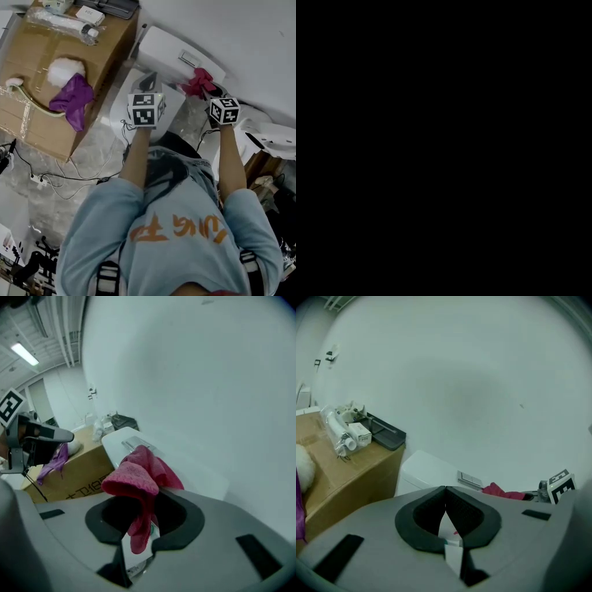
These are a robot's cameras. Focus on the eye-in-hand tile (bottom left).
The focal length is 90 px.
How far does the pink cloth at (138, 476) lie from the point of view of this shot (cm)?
About 8.7 cm.

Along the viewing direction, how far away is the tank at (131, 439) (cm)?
About 25.2 cm.

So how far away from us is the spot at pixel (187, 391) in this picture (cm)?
About 19.4 cm.

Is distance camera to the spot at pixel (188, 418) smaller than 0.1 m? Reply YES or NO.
NO.

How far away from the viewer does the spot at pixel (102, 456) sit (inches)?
About 17.1 in.

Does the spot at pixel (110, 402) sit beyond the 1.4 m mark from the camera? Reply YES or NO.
NO.

